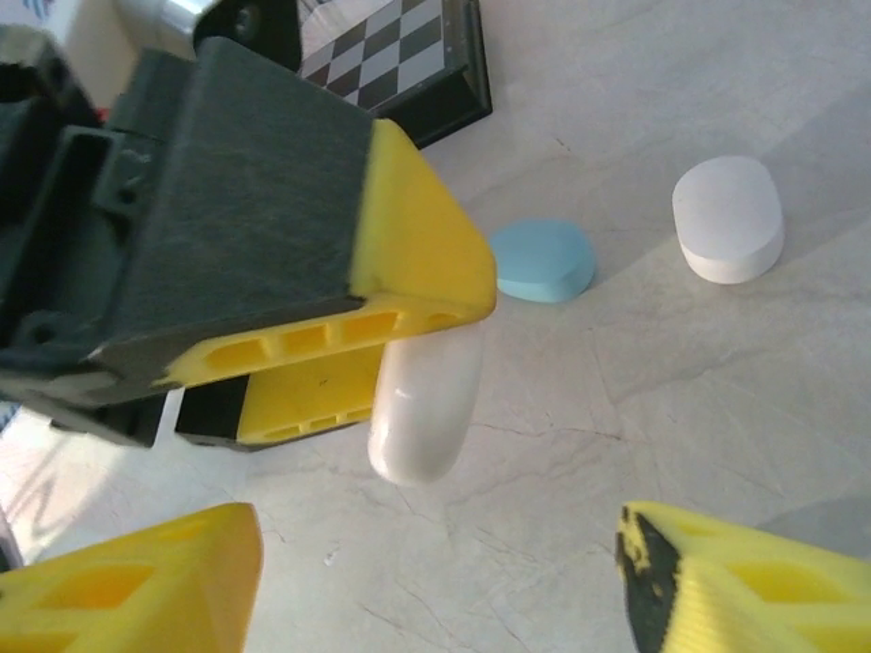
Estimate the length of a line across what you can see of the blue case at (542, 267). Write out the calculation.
Real span ≈ 4.4 cm
Opposite edges: (542, 219), (542, 302)
Apparent span = 302 - 219 = 83 px
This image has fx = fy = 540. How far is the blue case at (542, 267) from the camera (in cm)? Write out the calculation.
Distance = focal length · real span / apparent span = 540 · 4.4 / 83 = 28.6 cm
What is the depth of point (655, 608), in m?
0.080
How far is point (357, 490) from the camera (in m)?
0.293
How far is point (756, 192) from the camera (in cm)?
22.6
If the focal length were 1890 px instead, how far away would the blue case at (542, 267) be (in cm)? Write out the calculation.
Distance = focal length · real span / apparent span = 1890 · 4.4 / 83 = 100.2 cm
